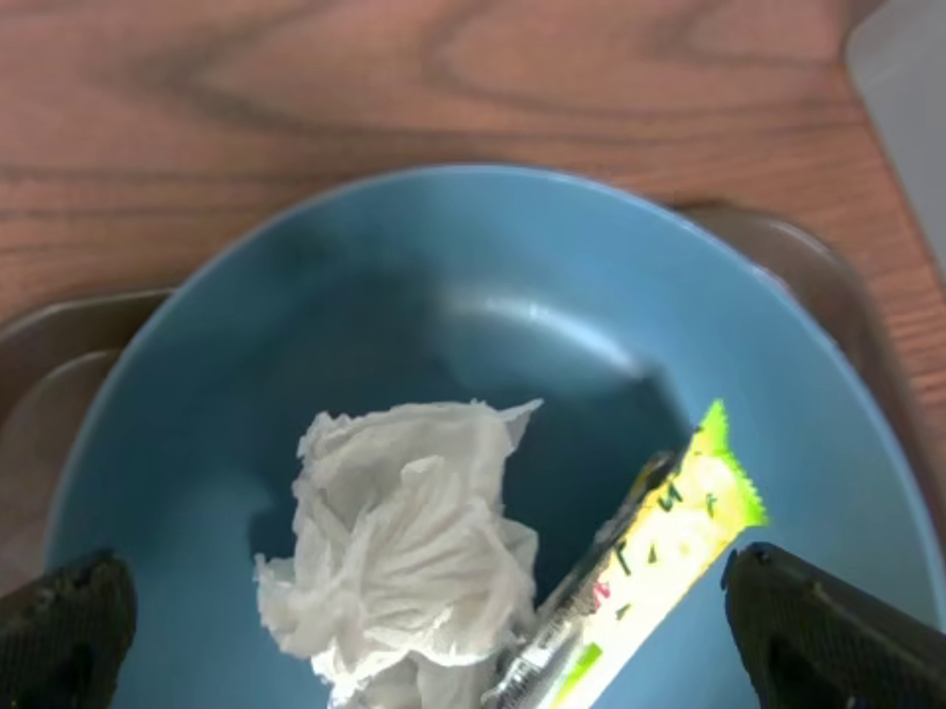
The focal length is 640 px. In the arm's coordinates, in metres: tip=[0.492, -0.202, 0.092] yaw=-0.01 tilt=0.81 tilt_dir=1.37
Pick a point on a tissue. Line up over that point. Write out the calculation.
Tissue: pixel (397, 599)
Where the gripper would land: (382, 579)
Offset right in the picture ~ 0.004 m
Offset up in the picture ~ -0.004 m
Picture right, in the arm's axes = (cos(yaw), sin(yaw)) = (cos(-0.01), sin(-0.01)) = (1.000, -0.010)
Picture up, in the arm's axes = (-sin(yaw), cos(yaw)) = (0.010, 1.000)
Move = offset right * picture right + offset up * picture up = 0.004 * (1.000, -0.010) + (-0.004) * (0.010, 1.000) = (0.004, -0.004) m
Target = tip + move = (0.492, -0.202) + (0.004, -0.004) = (0.496, -0.206) m
Length of the move = sqrt(0.004**2 + (-0.004)**2) = 0.006 m
Lined up before the move (within 0.02 m)? 0.006 < 0.02, so yes
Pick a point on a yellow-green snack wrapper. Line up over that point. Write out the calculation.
Yellow-green snack wrapper: pixel (665, 540)
Where the gripper would land: (382, 579)
Offset right in the picture ~ 0.081 m
Offset up in the picture ~ 0.011 m
Picture right, in the arm's axes = (cos(yaw), sin(yaw)) = (cos(-0.01), sin(-0.01)) = (1.000, -0.010)
Picture up, in the arm's axes = (-sin(yaw), cos(yaw)) = (0.010, 1.000)
Move = offset right * picture right + offset up * picture up = 0.081 * (1.000, -0.010) + 0.011 * (0.010, 1.000) = (0.081, 0.010) m
Target = tip + move = (0.492, -0.202) + (0.081, 0.010) = (0.573, -0.192) m
Length of the move = sqrt(0.081**2 + 0.010**2) = 0.082 m
Lined up before the move (within 0.02 m)? 0.082 >= 0.02, so no
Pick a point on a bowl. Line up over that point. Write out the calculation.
Bowl: pixel (497, 284)
Where the gripper would land: (382, 579)
Offset right in the picture ~ 0.035 m
Offset up in the picture ~ 0.082 m
Picture right, in the arm's axes = (cos(yaw), sin(yaw)) = (cos(-0.01), sin(-0.01)) = (1.000, -0.010)
Picture up, in the arm's axes = (-sin(yaw), cos(yaw)) = (0.010, 1.000)
Move = offset right * picture right + offset up * picture up = 0.035 * (1.000, -0.010) + 0.082 * (0.010, 1.000) = (0.036, 0.082) m
Target = tip + move = (0.492, -0.202) + (0.036, 0.082) = (0.528, -0.120) m
Length of the move = sqrt(0.036**2 + 0.082**2) = 0.090 m
Lined up before the move (within 0.02 m)? 0.090 >= 0.02, so no
